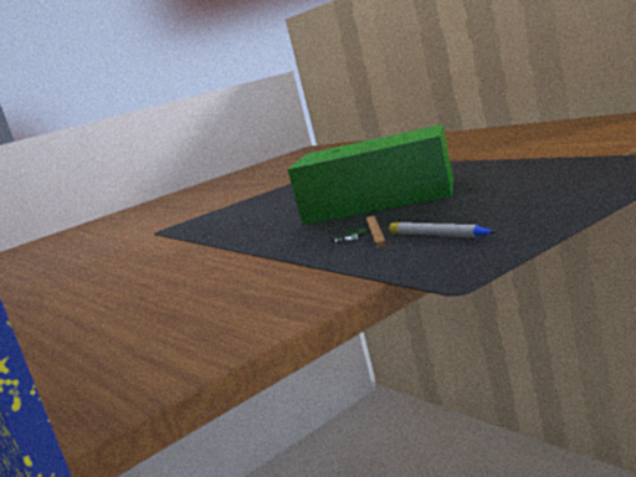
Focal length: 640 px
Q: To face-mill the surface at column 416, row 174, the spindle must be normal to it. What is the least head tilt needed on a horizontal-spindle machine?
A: About 0°
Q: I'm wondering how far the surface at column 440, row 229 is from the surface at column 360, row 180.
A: About 197 millimeters
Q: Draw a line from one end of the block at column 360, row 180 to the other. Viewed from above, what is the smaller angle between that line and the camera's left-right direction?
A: About 13°
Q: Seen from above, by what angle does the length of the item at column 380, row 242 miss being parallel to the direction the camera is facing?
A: About 3°
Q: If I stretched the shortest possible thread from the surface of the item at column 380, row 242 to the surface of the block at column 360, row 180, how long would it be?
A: About 51 millimeters
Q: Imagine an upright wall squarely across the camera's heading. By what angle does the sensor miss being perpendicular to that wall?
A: About 76°
